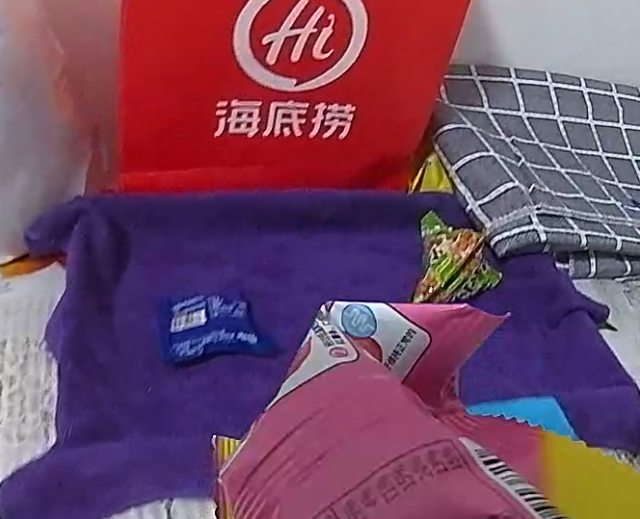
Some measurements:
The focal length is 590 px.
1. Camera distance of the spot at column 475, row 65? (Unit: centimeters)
roughly 55.0 centimeters
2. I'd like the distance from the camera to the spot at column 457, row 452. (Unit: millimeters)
roughly 80 millimeters
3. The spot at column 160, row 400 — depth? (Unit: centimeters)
roughly 30.7 centimeters
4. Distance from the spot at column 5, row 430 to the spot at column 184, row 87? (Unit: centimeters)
roughly 23.3 centimeters
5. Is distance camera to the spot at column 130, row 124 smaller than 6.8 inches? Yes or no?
no
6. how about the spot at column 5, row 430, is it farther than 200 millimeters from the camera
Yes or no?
yes
